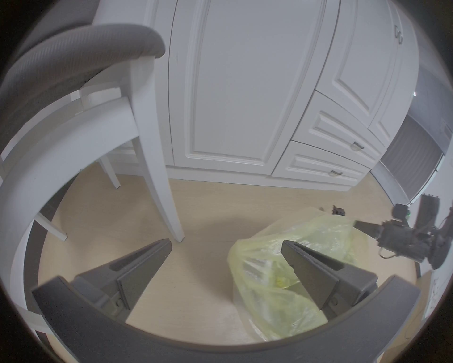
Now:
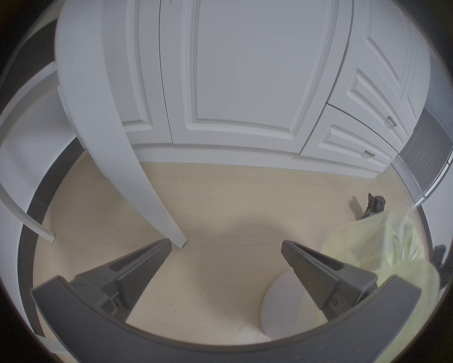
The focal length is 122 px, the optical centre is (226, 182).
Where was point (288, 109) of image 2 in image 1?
[260, 145]
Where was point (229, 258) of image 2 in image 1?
[214, 249]
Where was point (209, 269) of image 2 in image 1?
[200, 257]
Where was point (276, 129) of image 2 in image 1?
[251, 158]
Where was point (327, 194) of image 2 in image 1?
[294, 206]
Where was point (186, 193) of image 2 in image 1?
[183, 203]
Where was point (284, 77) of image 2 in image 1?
[256, 124]
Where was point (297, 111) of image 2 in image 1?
[266, 146]
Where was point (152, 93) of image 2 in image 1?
[162, 131]
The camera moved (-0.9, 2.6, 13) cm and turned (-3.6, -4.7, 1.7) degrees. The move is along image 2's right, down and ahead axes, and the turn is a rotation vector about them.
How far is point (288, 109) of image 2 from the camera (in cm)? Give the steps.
In image 1: (260, 145)
Lens distortion: too large to triangulate
Estimated depth ≈ 25.8 cm
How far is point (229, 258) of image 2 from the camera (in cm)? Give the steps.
In image 1: (214, 249)
Lens distortion: too large to triangulate
Estimated depth ≈ 23.8 cm
